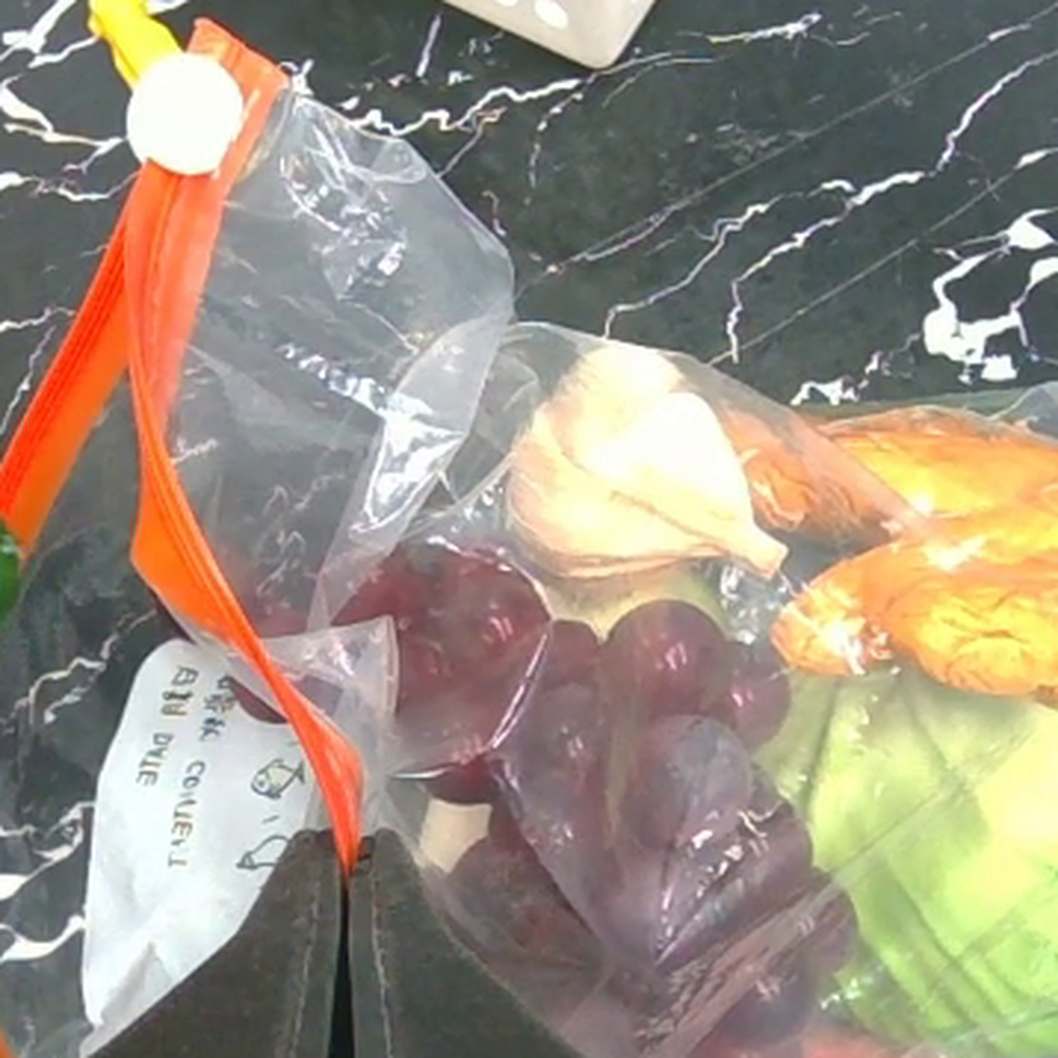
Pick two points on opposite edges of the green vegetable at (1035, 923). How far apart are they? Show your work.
Actual span ≈ 5.6 cm
Endpoints: (1010, 701), (1050, 1054)
Span in the image = √((1050 - 1010)² + (1054 - 701)²) = 355 px
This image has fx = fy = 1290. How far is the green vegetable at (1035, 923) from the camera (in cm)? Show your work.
Distance from the camera = focal length × actual span / span in the image = 1290 × 5.6 / 355 = 20.3 cm
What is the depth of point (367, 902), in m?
0.118
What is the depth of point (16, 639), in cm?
35.1
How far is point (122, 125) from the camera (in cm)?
36.1
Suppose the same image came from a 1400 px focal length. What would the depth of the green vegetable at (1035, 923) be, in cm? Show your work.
Distance from the camera = focal length × actual span / span in the image = 1400 × 5.6 / 355 = 22.1 cm
